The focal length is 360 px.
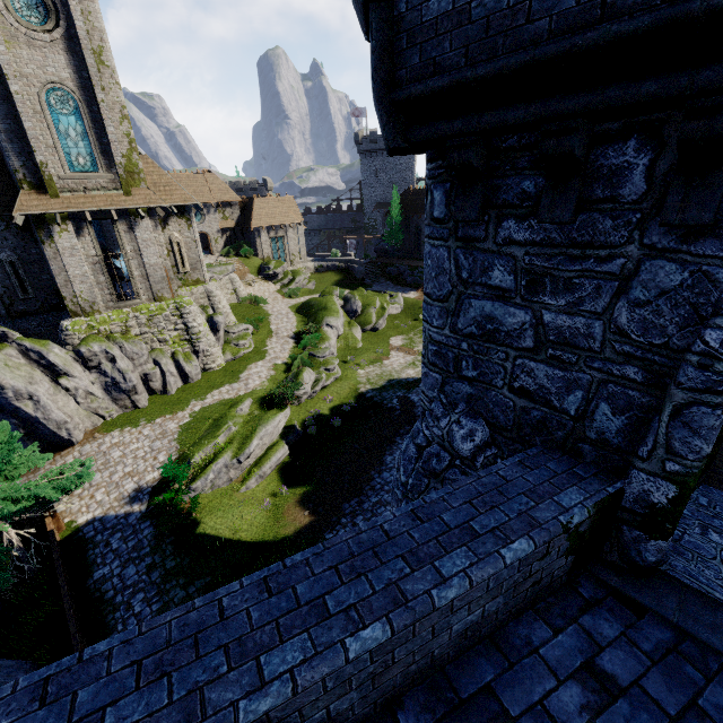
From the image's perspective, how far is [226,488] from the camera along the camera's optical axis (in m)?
17.0

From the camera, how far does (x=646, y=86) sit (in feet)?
8.51

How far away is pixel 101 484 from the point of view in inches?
663

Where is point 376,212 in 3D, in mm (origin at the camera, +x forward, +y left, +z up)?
(68625, -2895, 28201)

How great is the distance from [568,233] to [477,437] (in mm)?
2861

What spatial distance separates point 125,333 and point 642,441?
25589 mm

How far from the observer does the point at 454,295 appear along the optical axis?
16.0ft

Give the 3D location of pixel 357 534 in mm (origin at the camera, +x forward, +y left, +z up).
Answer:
(3480, 38, -1670)

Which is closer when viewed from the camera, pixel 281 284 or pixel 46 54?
pixel 46 54

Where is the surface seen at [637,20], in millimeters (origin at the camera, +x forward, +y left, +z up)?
(2438, -1862, 2297)

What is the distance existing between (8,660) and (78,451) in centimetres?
948

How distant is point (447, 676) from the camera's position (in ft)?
10.8

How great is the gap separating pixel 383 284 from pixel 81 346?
34.3 meters

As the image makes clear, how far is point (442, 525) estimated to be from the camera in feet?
11.6

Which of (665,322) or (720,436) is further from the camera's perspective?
(720,436)

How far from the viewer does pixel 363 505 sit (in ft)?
56.1

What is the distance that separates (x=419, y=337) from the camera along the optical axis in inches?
1390

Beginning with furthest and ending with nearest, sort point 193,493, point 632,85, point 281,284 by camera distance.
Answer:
point 281,284
point 193,493
point 632,85

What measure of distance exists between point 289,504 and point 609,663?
1575 centimetres

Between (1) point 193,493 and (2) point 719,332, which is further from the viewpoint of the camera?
(1) point 193,493

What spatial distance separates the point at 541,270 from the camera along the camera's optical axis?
12.9 ft

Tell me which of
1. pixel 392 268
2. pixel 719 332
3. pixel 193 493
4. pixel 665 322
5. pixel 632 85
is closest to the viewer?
pixel 632 85

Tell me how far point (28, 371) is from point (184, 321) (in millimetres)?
8309
